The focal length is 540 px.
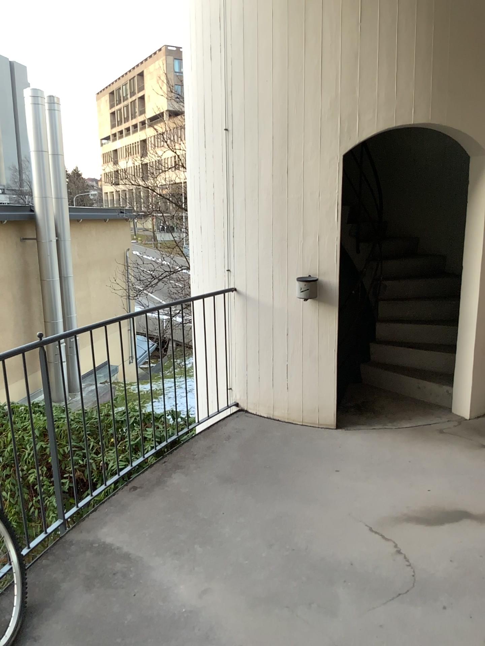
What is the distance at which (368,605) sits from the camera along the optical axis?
7.27ft

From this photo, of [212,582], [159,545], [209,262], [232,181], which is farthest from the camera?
[209,262]

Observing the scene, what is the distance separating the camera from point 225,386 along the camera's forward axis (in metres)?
4.65

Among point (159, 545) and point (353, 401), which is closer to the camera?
point (159, 545)

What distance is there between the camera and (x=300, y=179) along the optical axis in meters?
3.79

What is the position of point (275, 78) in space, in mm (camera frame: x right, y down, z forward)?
(237, -1662, 3740)

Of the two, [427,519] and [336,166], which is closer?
[427,519]

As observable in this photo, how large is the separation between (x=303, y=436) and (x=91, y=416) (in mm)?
1599

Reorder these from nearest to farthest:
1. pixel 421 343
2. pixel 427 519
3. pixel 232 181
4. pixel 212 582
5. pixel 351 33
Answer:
pixel 212 582 → pixel 427 519 → pixel 351 33 → pixel 232 181 → pixel 421 343

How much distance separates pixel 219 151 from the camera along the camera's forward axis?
165 inches

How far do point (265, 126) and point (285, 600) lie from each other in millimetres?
3011

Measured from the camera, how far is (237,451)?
365 cm

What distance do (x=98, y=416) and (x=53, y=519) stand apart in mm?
588

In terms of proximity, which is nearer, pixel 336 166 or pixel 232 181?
pixel 336 166

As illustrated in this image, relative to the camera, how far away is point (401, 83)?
356 cm

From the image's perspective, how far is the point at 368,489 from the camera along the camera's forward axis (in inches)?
124

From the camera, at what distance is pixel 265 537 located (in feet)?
8.78

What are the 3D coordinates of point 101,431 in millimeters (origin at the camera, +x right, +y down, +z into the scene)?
(-811, 668, 3092)

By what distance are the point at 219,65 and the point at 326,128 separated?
105 cm

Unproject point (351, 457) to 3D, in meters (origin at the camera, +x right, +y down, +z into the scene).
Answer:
(0.73, 0.94, 3.56)

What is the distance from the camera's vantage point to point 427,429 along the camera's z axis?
4.00m

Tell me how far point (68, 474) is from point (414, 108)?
3139mm

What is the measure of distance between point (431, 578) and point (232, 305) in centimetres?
249
